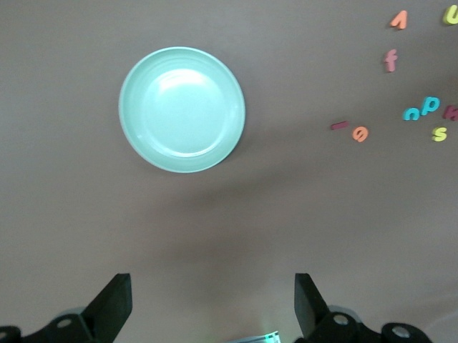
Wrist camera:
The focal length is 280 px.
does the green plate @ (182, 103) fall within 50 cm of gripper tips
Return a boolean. True
